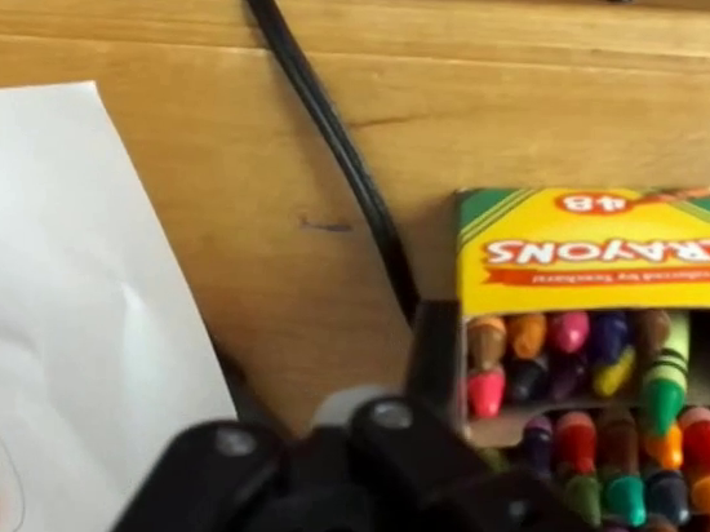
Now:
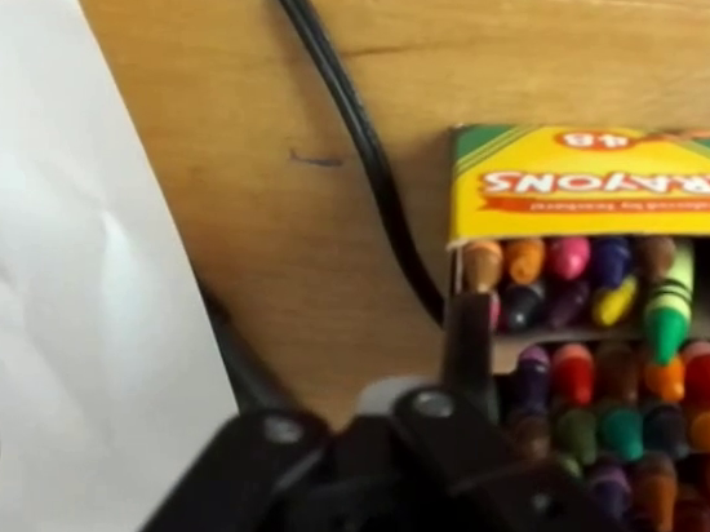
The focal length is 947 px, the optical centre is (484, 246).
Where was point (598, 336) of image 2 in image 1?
[599, 405]
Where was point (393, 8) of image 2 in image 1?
[396, 81]
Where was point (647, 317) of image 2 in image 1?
[645, 387]
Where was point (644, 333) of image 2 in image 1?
[643, 402]
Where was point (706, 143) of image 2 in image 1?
[701, 204]
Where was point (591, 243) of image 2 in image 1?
[590, 317]
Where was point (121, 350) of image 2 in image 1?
[141, 413]
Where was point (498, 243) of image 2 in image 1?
[502, 319]
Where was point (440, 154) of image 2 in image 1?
[445, 217]
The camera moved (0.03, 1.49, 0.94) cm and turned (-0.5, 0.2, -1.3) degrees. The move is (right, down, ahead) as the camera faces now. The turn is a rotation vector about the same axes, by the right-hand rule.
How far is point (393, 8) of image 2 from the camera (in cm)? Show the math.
Same point in image 1: (396, 81)
Lens distortion: small
Corrected for the turn = (396, 81) rotated by (0.5, -0.2, 1.3) degrees = (396, 70)
Parallax in y = 70 - 8 = 62 px
Pixels from centre = 70 - 246 = -176 px
Depth = (focal length × move down - pixels from centre × move ahead) / parallax = (947 × 1.49 - (-176) × 0.94) / 62 = (1411.03 - (-165.44)) / 62 = 1576.47 / 62 = 25.4 cm
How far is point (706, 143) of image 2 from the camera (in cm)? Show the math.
Same point in image 1: (701, 204)
Lens distortion: small
Corrected for the turn = (701, 204) rotated by (0.5, -0.2, 1.3) degrees = (699, 201)
Parallax in y = 201 - 143 = 58 px
Pixels from centre = 201 - 246 = -45 px
Depth = (focal length × move down - pixels from centre × move ahead) / parallax = (947 × 1.49 - (-45) × 0.94) / 58 = (1411.03 - (-42.3)) / 58 = 1453.33 / 58 = 25.1 cm
